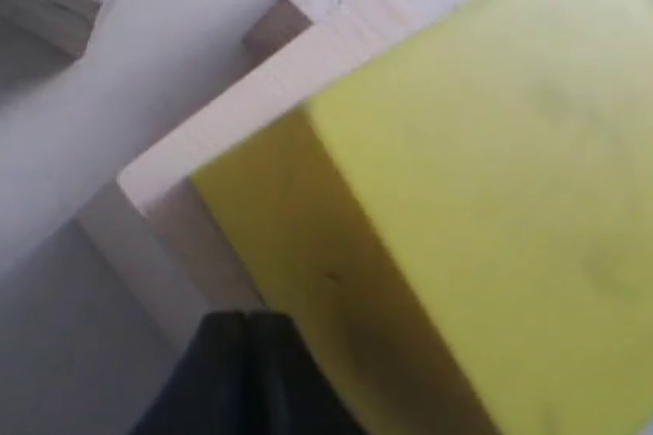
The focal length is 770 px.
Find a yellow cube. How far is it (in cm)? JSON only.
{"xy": [495, 224], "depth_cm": 10.1}
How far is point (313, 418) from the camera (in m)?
0.085
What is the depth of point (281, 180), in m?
0.112
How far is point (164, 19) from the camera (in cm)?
23.9
